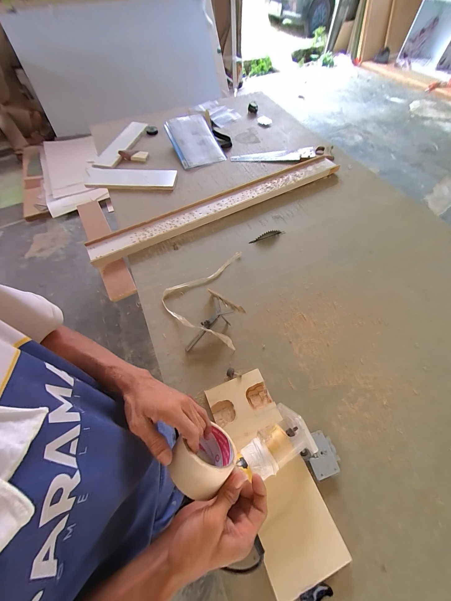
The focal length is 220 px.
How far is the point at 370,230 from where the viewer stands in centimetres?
83.9

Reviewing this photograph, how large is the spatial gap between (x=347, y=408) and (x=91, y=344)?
0.589 metres

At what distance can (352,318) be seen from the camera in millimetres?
674

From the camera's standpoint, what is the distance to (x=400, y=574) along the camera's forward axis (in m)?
0.404

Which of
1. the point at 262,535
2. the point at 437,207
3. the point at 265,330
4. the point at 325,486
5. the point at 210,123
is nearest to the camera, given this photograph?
the point at 262,535

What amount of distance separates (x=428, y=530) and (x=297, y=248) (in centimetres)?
75.0

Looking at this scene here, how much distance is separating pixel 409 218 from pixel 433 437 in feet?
2.597

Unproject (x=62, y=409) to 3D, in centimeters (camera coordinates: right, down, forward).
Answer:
(-18.4, 12.3, 25.0)

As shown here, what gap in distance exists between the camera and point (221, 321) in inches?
26.28

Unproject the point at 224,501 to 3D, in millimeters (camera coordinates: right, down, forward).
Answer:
(-2, 261, 288)

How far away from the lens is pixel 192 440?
302 mm

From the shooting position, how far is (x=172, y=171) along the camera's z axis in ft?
3.445

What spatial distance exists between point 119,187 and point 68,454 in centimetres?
109.4

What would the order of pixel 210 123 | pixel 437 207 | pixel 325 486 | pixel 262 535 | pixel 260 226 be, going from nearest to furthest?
pixel 262 535 → pixel 325 486 → pixel 260 226 → pixel 210 123 → pixel 437 207

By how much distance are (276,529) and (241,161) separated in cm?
130.6

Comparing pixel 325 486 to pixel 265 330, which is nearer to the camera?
pixel 325 486

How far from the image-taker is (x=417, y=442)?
503mm

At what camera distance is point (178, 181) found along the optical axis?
1026 millimetres

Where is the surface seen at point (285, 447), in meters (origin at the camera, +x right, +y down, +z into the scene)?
(0.119, 0.291, 0.440)

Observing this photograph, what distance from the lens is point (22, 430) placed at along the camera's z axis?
19.7 cm

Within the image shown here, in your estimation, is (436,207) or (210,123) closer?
(210,123)

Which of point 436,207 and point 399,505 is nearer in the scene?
point 399,505

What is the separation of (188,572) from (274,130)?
64.43 inches
